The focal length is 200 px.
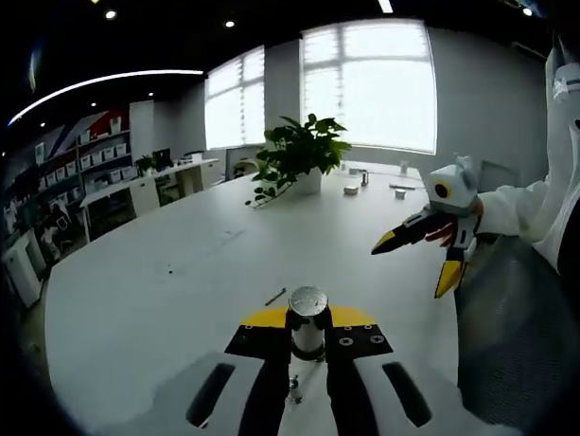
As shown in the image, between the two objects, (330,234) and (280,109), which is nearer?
(330,234)

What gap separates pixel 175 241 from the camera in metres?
0.56

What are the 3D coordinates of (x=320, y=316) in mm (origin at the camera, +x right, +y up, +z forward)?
(15, -50, 93)

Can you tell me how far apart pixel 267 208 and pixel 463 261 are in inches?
26.13

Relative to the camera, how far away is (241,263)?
445mm

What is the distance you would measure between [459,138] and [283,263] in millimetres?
2415

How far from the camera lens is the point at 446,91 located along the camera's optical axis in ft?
4.63

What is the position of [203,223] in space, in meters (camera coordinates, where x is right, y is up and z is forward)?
(-0.309, -0.018, 0.672)

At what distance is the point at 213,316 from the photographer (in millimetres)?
300

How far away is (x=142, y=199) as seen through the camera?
2193 mm

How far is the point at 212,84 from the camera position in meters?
3.35

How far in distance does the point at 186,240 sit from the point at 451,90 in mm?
2750

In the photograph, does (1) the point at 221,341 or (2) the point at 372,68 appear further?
(2) the point at 372,68

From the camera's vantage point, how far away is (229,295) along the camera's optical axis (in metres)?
0.35

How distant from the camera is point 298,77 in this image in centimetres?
230.2

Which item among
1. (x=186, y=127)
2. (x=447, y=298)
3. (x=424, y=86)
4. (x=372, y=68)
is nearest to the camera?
(x=447, y=298)

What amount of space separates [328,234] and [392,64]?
8.058 feet

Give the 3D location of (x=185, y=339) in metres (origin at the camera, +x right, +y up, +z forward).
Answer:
(-0.172, -0.194, 0.247)

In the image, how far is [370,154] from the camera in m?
2.22

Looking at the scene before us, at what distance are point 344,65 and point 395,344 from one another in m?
2.82

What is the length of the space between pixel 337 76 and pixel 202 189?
2600 millimetres

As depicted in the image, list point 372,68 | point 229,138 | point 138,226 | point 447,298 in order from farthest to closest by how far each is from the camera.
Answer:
point 229,138
point 372,68
point 138,226
point 447,298

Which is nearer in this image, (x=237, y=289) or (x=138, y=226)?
(x=237, y=289)
